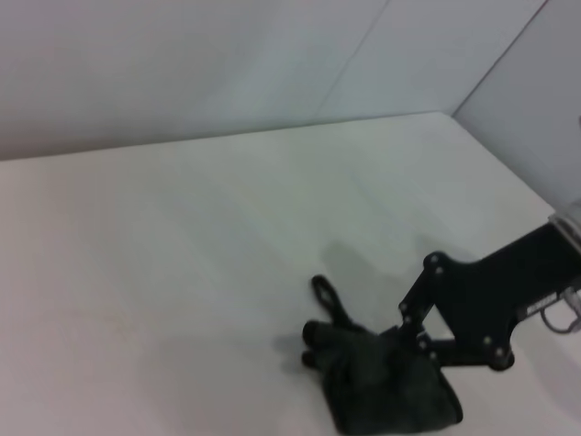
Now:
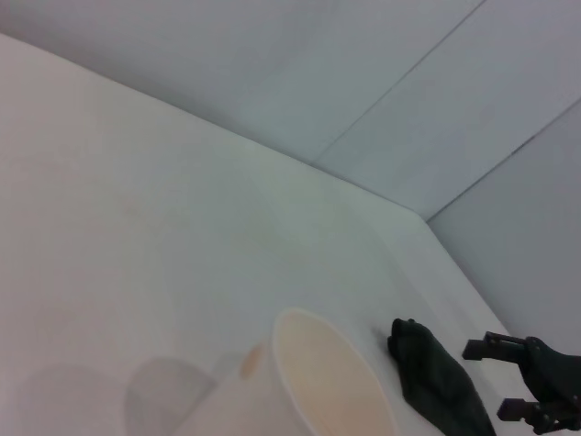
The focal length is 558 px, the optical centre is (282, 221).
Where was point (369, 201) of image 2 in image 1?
[383, 130]
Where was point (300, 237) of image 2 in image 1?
[312, 236]
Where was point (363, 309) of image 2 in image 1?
[395, 291]
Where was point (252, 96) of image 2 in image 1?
[221, 95]
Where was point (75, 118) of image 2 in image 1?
[37, 238]
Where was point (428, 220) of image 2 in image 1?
[454, 113]
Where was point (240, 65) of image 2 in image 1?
[195, 76]
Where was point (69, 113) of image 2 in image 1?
[29, 235]
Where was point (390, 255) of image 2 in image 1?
[416, 193]
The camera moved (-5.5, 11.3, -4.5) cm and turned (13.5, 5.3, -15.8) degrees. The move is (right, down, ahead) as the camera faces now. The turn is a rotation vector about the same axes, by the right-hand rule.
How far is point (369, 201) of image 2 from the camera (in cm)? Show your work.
In image 1: (383, 130)
Lens distortion: small
Without the rotation = (383, 130) rotated by (-13.5, -5.3, 15.8) degrees = (333, 284)
Shift in y = 284 − 201 = 83 px
Pixels from centre = 284 − 221 = 63 px
Depth = (focal length × move down − pixels from centre × move ahead) ÷ shift = (558 × 11.3 − 63 × (-4.5)) ÷ 83 = (6305.4 − (-283.5)) ÷ 83 = 6588.9 ÷ 83 = 79.4 cm
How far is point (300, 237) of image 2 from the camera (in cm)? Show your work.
In image 1: (312, 236)
Lens distortion: small
Without the rotation = (312, 236) rotated by (-13.5, -5.3, 15.8) degrees = (237, 370)
Shift in y = 370 − 237 = 133 px
Pixels from centre = 370 − 221 = 149 px
Depth = (focal length × move down − pixels from centre × move ahead) ÷ shift = (558 × 11.3 − 149 × (-4.5)) ÷ 133 = (6305.4 − (-670.5)) ÷ 133 = 6975.9 ÷ 133 = 52.5 cm
